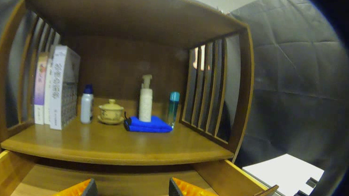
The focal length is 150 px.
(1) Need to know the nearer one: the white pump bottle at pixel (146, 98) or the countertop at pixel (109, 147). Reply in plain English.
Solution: The countertop is closer.
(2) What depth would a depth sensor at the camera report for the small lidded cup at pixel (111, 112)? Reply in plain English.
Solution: About 42.5 cm from the camera.
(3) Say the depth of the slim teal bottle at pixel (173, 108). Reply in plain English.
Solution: The depth is 54.3 cm.
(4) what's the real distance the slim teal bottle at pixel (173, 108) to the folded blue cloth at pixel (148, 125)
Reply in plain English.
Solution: It comes to 14.1 cm.
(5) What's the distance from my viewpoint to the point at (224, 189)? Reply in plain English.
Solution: The point at (224, 189) sits about 28.9 cm away.
